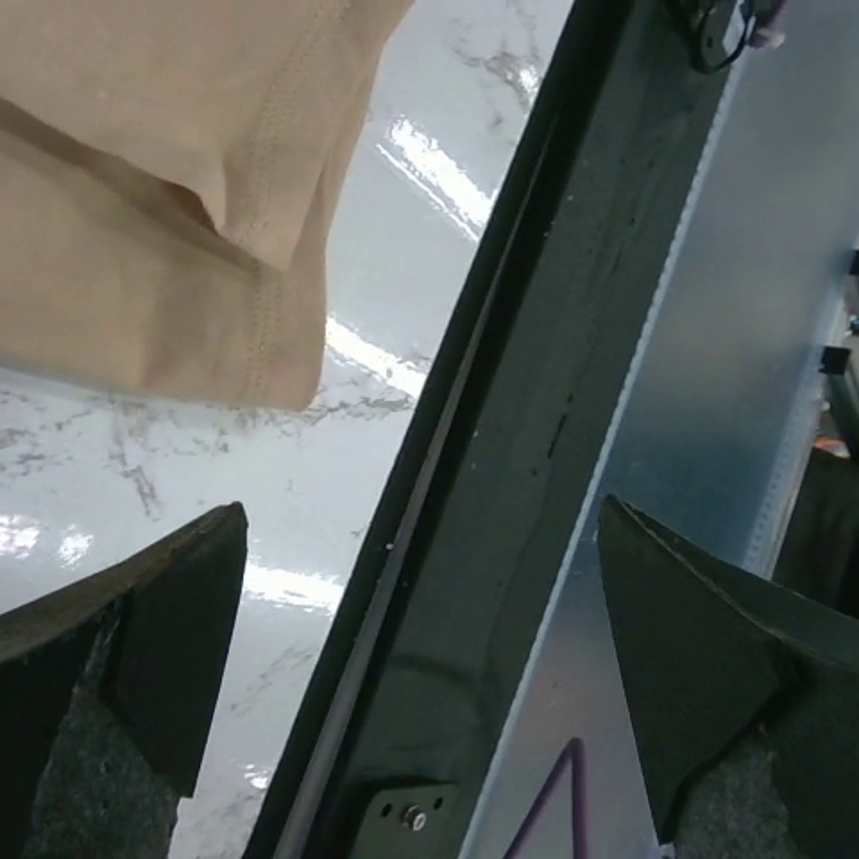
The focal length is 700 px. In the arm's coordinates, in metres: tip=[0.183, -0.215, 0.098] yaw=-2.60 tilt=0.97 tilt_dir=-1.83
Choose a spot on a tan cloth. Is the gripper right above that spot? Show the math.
Tan cloth: at (27, 142)
Where the gripper would land: (189, 436)
Error right in the picture ≈ -0.037 m
Error up in the picture ≈ 0.080 m
Picture right, in the arm's axes = (cos(yaw), sin(yaw)) = (cos(-2.60), sin(-2.60)) = (-0.857, -0.516)
Picture up, in the arm's axes = (-sin(yaw), cos(yaw)) = (0.516, -0.857)
Move = error right × picture right + error up × picture up = -0.037 × (-0.857, -0.516) + 0.080 × (0.516, -0.857) = (0.073, -0.049) m
Goal = tip + move = (0.183, -0.215) + (0.073, -0.049) = (0.256, -0.264) m
Distance to move = √(0.073² + (-0.049)²) = 0.088 m
Lined up (within 0.02 m)? 0.088 ≥ 0.02, so no
